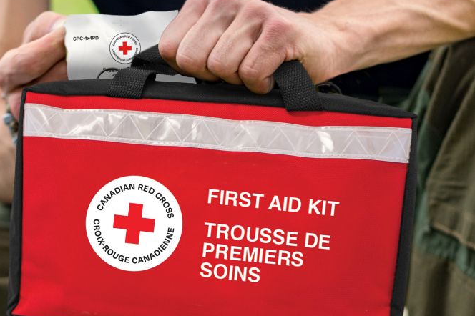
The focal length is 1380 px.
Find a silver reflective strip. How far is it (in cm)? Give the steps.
Pixel: (219, 132)
Edges: (26, 121), (407, 147)
Apparent span = √((407 - 26)² + (147 - 121)²) = 382 px
True span ≈ 27.3 cm
Depth = focal length × true span / apparent span = 1380 × 27.3 / 382 = 98.6 cm
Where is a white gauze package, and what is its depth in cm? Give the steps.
Pixel: (111, 41)
Edges: (66, 51), (176, 15)
Apparent span = √((176 - 66)² + (51 - 15)²) = 116 px
True span ≈ 8.7 cm
Depth = focal length × true span / apparent span = 1380 × 8.7 / 116 = 103.5 cm
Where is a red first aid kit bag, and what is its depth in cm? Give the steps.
Pixel: (214, 215)
Edges: (15, 194), (410, 235)
Apparent span = √((410 - 15)² + (235 - 194)²) = 397 px
True span ≈ 28.8 cm
Depth = focal length × true span / apparent span = 1380 × 28.8 / 397 = 100.1 cm
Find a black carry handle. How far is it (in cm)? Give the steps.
Pixel: (155, 65)
Edges: (116, 73), (318, 91)
Apparent span = √((318 - 116)² + (91 - 73)²) = 203 px
True span ≈ 14.6 cm
Depth = focal length × true span / apparent span = 1380 × 14.6 / 203 = 99.3 cm
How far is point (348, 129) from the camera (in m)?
0.98
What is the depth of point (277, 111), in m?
0.99
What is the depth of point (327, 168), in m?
0.98
